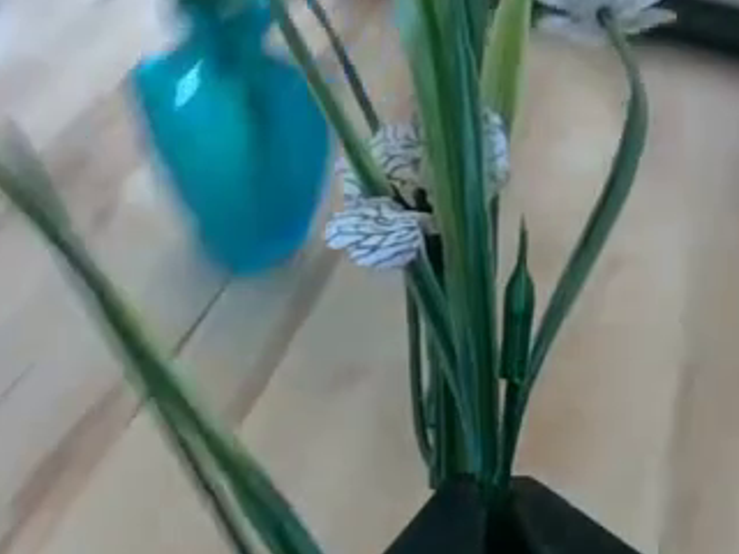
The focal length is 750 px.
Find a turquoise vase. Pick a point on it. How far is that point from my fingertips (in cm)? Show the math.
Where the fingertips would meet: pixel (493, 507), depth ≈ 11.0 cm
Turquoise vase: pixel (229, 111), depth ≈ 30.8 cm
Forward = object depth − fingertip depth = 30.8 − 11.0 = 19.8 cm
Right of the fingertips ≈ -9.0 cm
Down from the fingertips ≈ -12.8 cm
Total distance = √(forward² + right² + down²) = √(19.8² + (-9.0)² + (-12.8)²) = 25.2 cm
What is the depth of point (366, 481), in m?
0.305
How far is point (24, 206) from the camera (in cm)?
38.3
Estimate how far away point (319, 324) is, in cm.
35.5
